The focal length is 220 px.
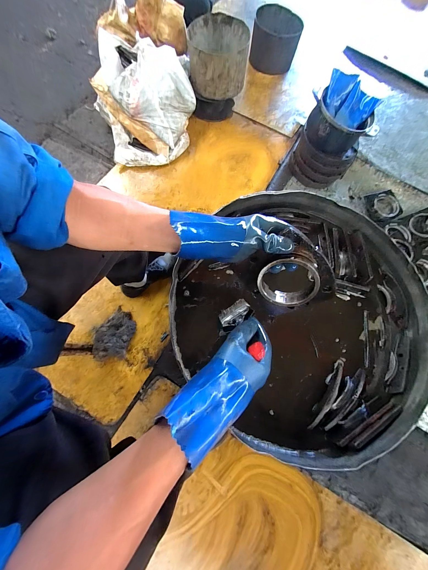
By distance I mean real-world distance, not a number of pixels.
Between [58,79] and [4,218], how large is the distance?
1498 millimetres

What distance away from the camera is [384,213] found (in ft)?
3.39

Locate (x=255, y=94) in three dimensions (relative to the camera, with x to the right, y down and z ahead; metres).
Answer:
(0.247, -1.131, 1.293)

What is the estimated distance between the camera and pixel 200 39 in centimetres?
104.9

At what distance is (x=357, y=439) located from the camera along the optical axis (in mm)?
410

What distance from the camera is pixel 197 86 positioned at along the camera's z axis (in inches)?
41.60

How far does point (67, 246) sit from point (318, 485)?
99.5cm

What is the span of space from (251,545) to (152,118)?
5.388 ft

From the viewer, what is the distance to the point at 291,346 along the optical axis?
0.50 metres

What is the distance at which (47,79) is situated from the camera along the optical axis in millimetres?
1180

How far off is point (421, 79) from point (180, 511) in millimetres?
2624

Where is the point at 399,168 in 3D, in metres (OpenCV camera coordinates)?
(0.985, -0.619, 1.159)

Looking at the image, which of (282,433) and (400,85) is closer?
(282,433)

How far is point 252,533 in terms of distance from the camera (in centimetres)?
68.5

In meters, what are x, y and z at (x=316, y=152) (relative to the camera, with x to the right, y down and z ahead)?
(0.439, -0.565, 0.932)

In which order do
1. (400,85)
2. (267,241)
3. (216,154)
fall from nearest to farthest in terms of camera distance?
1. (267,241)
2. (216,154)
3. (400,85)

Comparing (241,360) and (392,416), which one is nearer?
(241,360)

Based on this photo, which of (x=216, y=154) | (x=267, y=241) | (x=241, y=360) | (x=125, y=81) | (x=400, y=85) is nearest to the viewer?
(x=241, y=360)

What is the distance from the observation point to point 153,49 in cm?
92.0

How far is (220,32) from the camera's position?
1.04 meters

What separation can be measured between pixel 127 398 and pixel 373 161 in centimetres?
158.6

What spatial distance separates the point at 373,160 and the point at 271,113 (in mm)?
610

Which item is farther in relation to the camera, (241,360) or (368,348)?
(368,348)
